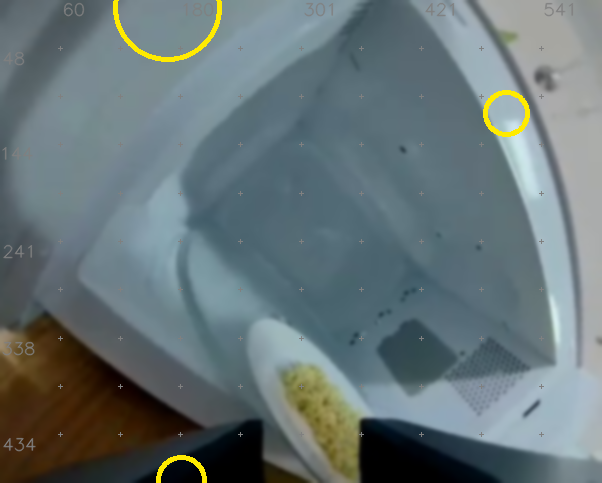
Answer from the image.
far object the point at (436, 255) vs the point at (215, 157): the point at (436, 255)
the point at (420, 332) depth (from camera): 28.9 cm
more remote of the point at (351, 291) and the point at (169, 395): the point at (351, 291)
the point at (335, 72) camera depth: 17.5 cm
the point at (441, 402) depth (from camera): 19.5 cm
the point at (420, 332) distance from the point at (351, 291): 12.8 cm
